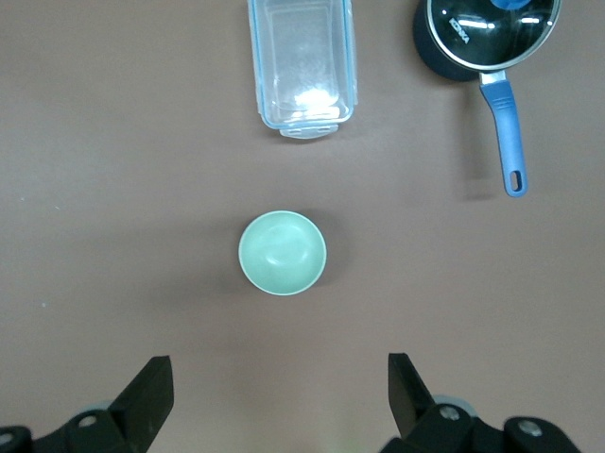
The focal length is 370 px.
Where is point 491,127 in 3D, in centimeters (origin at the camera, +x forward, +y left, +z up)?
(57.4, -29.4, 15.9)

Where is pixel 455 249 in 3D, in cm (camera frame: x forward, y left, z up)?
(60.4, -24.9, -3.6)

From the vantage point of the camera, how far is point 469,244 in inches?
23.71

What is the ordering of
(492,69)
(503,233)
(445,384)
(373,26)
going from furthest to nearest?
(445,384)
(503,233)
(373,26)
(492,69)

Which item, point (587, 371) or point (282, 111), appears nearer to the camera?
point (282, 111)

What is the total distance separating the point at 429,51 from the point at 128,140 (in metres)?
0.485

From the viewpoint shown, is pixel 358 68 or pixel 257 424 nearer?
pixel 358 68

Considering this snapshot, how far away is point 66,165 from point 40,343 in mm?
322

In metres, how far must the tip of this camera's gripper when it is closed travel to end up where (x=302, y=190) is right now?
0.450

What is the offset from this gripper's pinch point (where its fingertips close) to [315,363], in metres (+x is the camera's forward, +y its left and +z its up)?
(0.475, -0.029, -0.178)

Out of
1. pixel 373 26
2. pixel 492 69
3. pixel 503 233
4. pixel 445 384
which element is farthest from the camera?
pixel 445 384

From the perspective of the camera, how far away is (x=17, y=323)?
63.8 centimetres

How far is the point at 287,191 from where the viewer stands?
598 mm

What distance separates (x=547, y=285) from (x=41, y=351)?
887mm

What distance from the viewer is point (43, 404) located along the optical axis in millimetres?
660

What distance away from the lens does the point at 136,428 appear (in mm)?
118

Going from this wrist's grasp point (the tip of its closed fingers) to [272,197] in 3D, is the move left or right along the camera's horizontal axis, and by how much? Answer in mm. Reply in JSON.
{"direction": "left", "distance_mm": 42}

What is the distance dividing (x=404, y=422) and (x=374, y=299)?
0.505 meters

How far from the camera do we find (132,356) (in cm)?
64.3

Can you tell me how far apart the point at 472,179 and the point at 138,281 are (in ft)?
1.906

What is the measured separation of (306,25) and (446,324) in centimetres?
52.8

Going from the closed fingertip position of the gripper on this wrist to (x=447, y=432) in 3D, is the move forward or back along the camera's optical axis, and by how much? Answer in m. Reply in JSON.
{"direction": "back", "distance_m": 0.068}

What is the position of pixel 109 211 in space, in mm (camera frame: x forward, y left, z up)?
(607, 326, 27)

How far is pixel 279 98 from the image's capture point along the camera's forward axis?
54.3 centimetres

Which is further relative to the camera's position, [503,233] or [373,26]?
[503,233]

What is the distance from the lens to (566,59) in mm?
555

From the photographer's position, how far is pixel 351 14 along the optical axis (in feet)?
1.706
